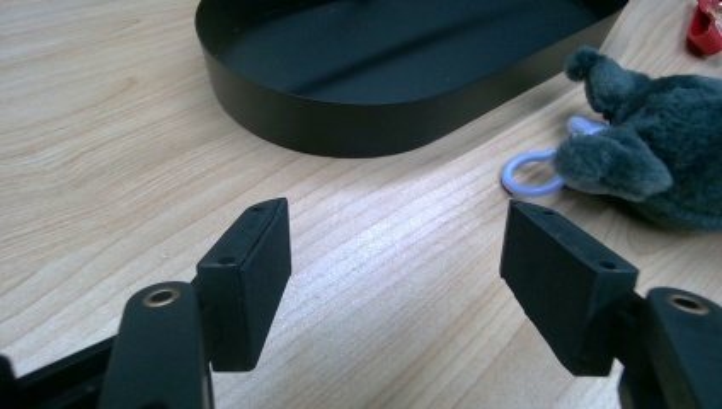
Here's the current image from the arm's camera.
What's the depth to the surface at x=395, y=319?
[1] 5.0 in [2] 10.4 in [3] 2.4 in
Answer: [1] 5.0 in
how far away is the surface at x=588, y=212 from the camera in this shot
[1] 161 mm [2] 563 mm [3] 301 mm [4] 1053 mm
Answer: [1] 161 mm
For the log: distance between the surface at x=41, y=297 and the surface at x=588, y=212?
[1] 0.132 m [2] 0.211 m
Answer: [2] 0.211 m
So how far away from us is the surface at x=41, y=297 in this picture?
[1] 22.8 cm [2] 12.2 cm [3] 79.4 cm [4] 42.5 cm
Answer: [2] 12.2 cm
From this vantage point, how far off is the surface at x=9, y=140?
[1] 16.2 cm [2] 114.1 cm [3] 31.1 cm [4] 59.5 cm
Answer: [1] 16.2 cm
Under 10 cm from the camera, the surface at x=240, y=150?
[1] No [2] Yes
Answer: [1] No
